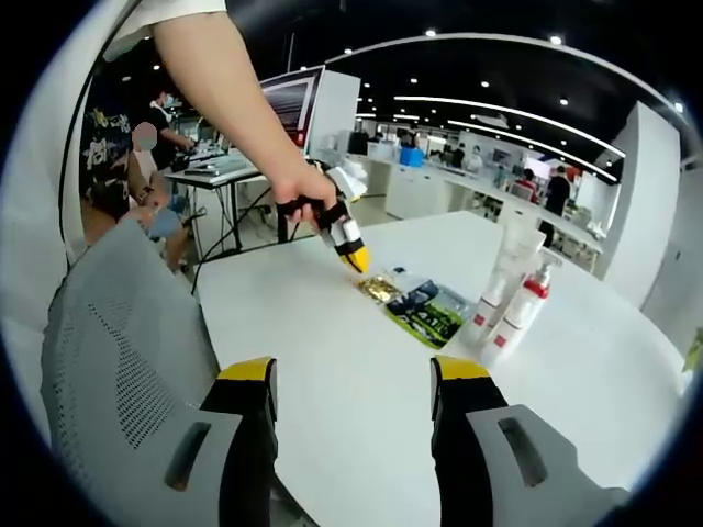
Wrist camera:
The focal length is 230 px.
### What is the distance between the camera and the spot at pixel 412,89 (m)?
4.199 metres

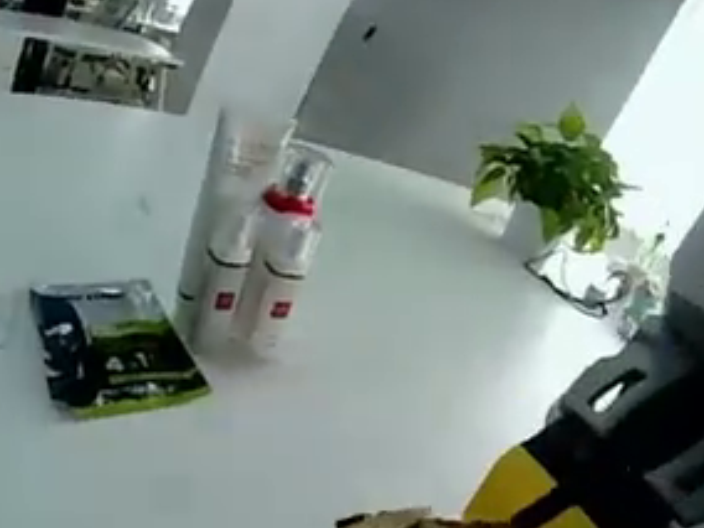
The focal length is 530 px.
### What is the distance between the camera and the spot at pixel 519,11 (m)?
2.803 metres

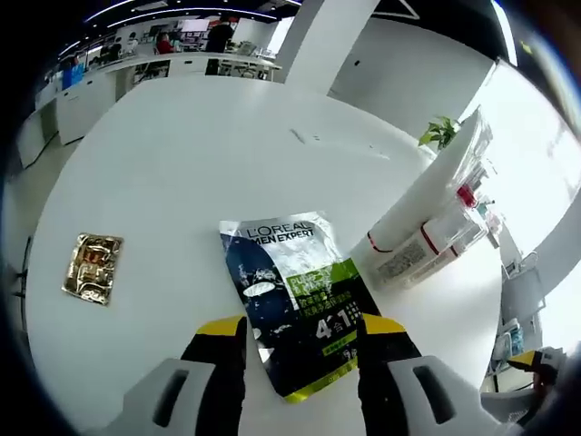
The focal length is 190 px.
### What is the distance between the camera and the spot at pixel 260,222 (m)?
0.180 metres

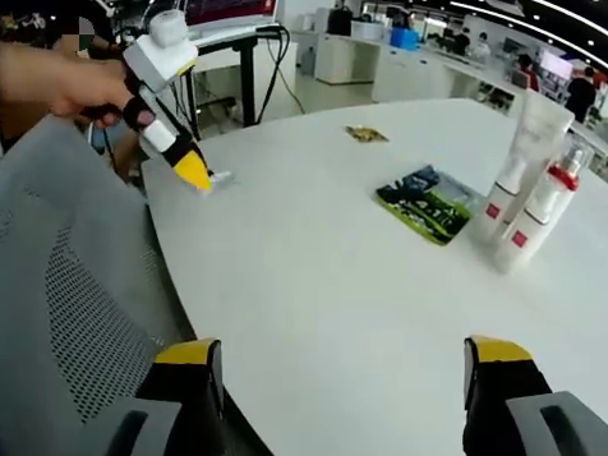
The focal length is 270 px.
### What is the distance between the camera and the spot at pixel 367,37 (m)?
2.705 metres

